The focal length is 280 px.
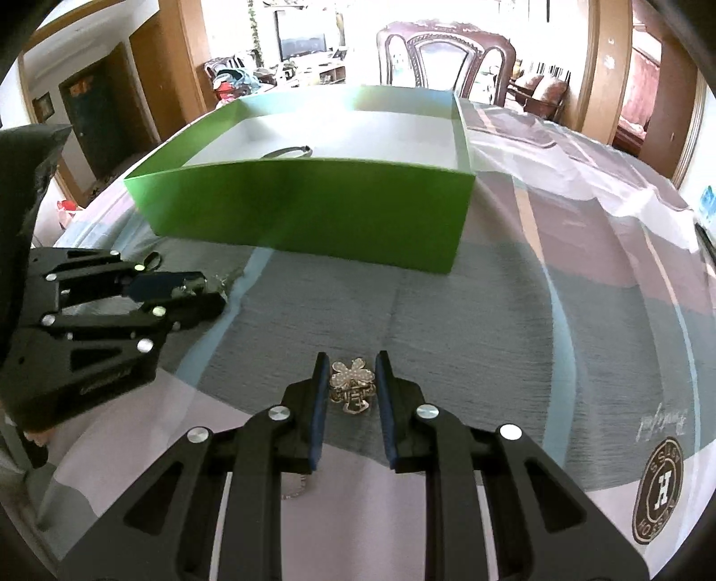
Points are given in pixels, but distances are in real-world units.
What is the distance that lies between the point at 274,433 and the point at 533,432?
0.401ft

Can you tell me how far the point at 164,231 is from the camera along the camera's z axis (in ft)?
0.69

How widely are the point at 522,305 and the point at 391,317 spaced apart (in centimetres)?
8.3

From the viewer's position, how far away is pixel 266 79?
2.40 metres

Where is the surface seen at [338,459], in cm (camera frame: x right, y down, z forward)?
(-0.7, 7.6, 10.8)

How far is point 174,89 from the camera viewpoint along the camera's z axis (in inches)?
81.43

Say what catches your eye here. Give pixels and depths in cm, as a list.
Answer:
- shallow green cardboard box [313,215]: 15.5 cm
- pearl-studded flower hair clip [352,385]: 11.8 cm

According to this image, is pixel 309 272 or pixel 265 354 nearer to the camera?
pixel 265 354

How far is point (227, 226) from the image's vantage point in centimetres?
18.2

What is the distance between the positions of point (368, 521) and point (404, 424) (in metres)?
0.06

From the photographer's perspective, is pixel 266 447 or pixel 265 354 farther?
pixel 265 354

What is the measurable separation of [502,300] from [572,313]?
0.185ft

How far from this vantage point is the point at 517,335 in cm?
13.6

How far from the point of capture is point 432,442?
0.213 feet

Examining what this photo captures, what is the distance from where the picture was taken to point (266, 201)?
15.4cm

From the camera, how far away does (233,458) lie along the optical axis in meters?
0.06

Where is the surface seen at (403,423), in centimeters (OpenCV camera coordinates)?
(1.5, 4.0, 7.4)

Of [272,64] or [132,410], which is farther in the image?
[272,64]
